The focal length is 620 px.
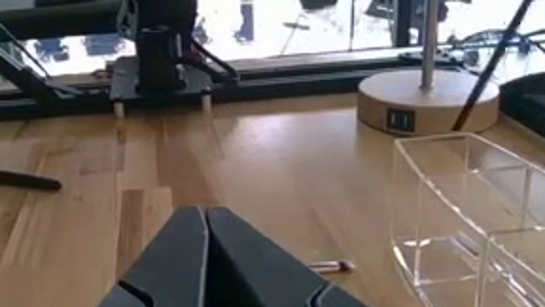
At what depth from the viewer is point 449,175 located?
0.57 metres

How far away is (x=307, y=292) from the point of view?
2.97 inches

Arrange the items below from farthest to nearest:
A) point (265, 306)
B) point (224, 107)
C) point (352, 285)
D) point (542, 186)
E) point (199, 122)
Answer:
point (224, 107)
point (199, 122)
point (542, 186)
point (352, 285)
point (265, 306)

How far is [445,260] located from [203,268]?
392 mm

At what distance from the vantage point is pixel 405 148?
0.62 metres

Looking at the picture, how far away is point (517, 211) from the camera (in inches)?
20.11

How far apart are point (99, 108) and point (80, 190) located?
0.22 m

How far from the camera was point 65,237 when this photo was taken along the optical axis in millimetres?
463

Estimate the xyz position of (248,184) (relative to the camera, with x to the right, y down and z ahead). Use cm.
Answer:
(-2.3, 2.7, 55.4)

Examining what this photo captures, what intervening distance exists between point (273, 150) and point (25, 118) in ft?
1.05

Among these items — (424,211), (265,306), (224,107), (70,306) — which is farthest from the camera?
(224,107)

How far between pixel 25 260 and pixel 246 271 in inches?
15.79

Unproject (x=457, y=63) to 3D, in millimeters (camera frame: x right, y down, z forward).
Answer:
(221, -112, 809)

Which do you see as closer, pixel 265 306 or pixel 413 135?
pixel 265 306

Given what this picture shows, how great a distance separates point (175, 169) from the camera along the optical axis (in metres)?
0.58

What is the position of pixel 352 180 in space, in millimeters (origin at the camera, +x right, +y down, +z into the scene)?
(66, 23, 559)

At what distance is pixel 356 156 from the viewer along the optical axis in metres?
0.61

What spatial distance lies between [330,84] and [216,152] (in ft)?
0.75

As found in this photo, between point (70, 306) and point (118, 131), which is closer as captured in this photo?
point (70, 306)

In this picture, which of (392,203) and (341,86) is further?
(341,86)

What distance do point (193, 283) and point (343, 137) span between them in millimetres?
582

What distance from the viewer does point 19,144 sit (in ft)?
2.10

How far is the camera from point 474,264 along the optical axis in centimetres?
44.5
